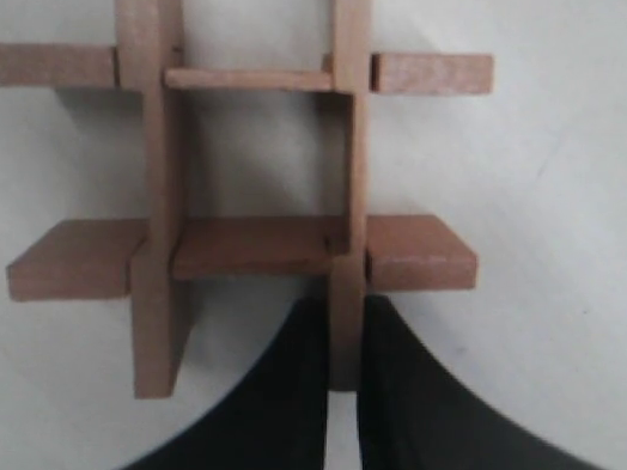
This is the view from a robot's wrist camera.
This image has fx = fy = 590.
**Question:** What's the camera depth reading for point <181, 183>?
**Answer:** Somewhere near 10.4 cm.

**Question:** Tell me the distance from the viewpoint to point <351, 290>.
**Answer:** Depth: 9.6 cm.

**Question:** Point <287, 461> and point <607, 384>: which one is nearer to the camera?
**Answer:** Going with point <287, 461>.

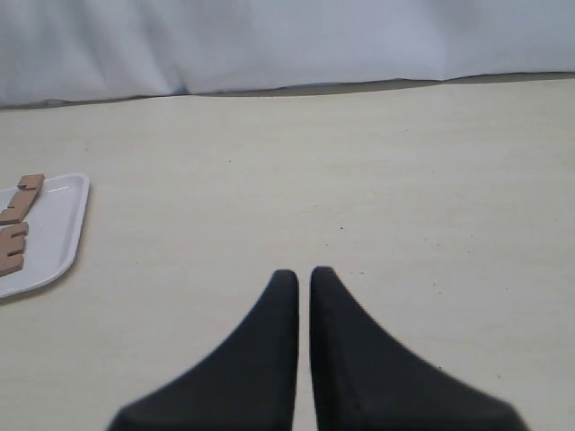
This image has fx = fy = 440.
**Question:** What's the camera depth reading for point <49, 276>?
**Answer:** Somewhere near 40.2 cm.

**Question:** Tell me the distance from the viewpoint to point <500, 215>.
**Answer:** Depth: 40.1 cm.

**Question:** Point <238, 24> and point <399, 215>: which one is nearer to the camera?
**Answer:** Going with point <399, 215>.

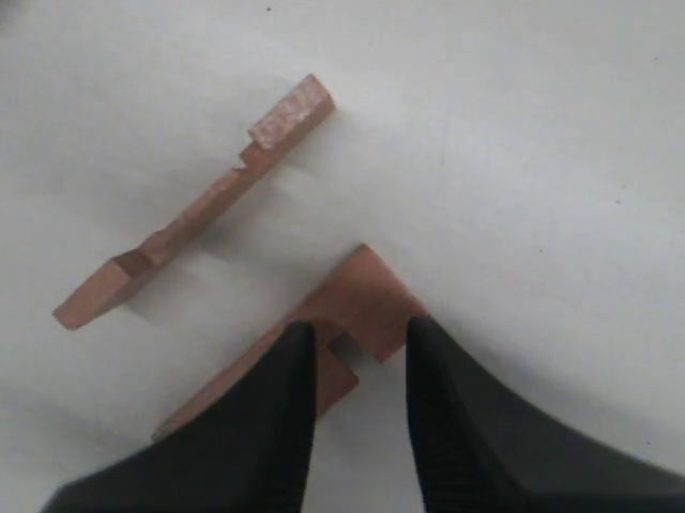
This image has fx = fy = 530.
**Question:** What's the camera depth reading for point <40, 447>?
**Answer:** Somewhere near 14.6 cm.

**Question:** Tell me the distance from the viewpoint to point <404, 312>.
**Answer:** Depth: 13.4 cm.

